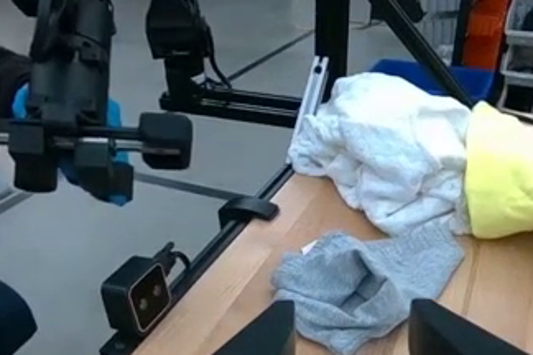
Is the gripper going to be short of the light grey cloth at (352, 283) even after moving 10 cm in the direction it points? Write 1 for yes and 0 for no.
Answer: 1
Lateral offset, tool tip to the light grey cloth at (352, 283) (cm)? Reply in plain English.
Answer: With respect to the gripper tips, the lateral displacement of the light grey cloth at (352, 283) is 3.3 cm to the right.
